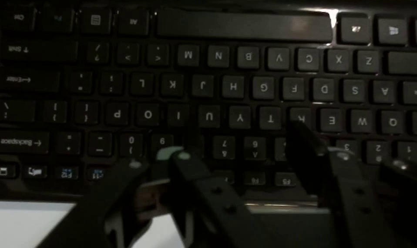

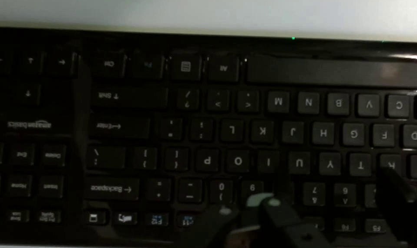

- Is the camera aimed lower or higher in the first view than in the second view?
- lower
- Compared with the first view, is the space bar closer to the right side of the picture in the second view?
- yes
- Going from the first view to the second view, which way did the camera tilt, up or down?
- up
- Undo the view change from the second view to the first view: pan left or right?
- left
